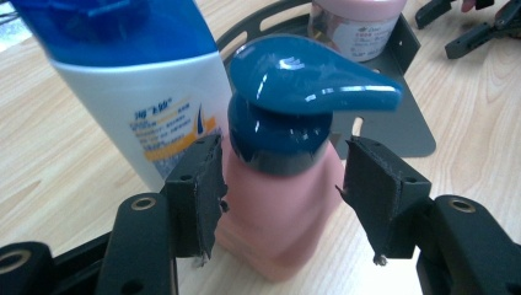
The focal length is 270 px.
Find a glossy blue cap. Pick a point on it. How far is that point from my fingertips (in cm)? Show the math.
Where the fingertips would meet: pixel (283, 165), depth ≈ 11.4 cm
Glossy blue cap: pixel (92, 33), depth ≈ 7.1 cm
Forward = object depth - fingertip depth = 7.1 - 11.4 = -4.3 cm
Right of the fingertips ≈ -5.5 cm
Down from the fingertips ≈ -3.8 cm
Straight-line distance = sqrt(forward^2 + right^2 + down^2) = sqrt((-4.3)^2 + (-5.5)^2 + (-3.8)^2) = 7.9 cm
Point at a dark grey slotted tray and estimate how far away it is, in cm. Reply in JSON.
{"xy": [398, 128], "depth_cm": 24.8}
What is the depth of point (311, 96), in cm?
7.0
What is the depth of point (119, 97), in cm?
8.8
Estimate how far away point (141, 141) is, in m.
0.107
